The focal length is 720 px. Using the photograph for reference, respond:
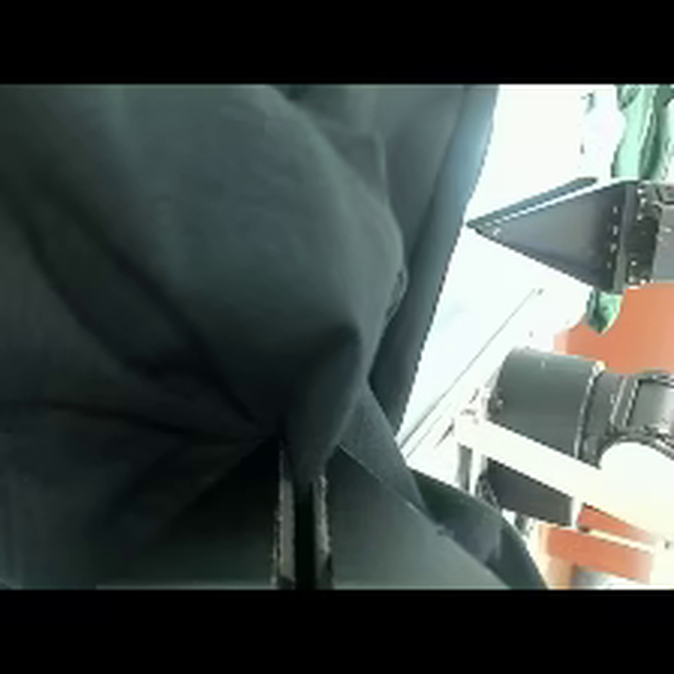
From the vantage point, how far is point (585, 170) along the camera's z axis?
2.505 ft

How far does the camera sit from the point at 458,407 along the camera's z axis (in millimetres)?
526

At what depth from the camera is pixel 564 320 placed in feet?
2.675

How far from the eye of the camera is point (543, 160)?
0.619 meters

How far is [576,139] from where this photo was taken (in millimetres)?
707

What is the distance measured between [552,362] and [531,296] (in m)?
0.064

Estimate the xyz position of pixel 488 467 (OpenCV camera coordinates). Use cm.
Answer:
(15.8, 10.8, 65.2)

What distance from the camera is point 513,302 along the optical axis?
613 mm

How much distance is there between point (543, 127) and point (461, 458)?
0.282 meters

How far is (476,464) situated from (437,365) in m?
0.171

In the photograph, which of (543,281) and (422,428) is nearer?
(422,428)

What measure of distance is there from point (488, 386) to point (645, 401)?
0.122 meters

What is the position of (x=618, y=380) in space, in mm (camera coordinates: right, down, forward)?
(255, 27, 605)

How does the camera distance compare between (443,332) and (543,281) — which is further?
(543,281)

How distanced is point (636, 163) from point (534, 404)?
0.465 m

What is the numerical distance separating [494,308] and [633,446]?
0.495 feet

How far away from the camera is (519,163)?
0.562 meters

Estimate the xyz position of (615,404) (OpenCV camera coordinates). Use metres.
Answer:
(0.246, 0.046, 0.591)

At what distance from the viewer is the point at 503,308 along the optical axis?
1.949 feet

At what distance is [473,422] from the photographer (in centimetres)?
59.6
